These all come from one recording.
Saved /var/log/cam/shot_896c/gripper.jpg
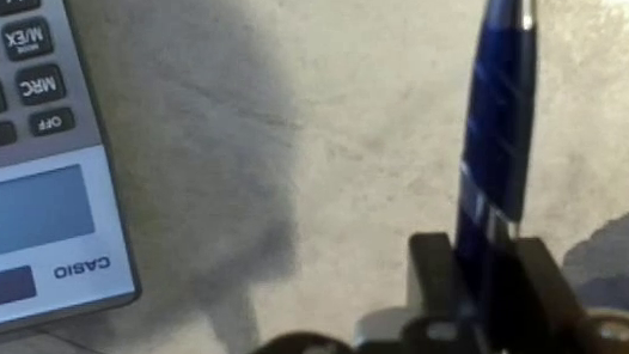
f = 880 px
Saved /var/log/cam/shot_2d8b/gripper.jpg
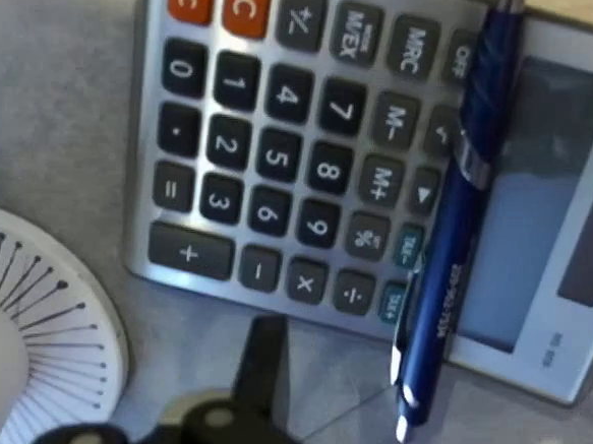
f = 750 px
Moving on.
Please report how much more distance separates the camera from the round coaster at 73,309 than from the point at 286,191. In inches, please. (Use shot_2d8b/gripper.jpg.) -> 1.5 inches
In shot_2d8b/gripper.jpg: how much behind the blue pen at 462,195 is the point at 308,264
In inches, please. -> 1.1 inches
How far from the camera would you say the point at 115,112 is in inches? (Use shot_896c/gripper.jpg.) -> 11.5 inches
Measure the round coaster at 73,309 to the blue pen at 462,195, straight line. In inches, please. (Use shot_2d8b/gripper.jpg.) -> 5.2 inches
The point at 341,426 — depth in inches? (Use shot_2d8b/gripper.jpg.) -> 10.0 inches
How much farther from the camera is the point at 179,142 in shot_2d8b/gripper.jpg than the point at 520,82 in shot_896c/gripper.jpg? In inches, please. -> 2.1 inches
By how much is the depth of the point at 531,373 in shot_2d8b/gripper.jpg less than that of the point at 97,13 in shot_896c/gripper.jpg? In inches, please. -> 3.2 inches
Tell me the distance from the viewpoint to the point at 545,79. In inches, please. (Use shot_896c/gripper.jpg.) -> 11.5 inches
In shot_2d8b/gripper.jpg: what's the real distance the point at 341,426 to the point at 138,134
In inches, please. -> 4.7 inches
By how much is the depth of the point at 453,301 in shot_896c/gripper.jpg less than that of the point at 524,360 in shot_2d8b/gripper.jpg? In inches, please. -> 2.5 inches
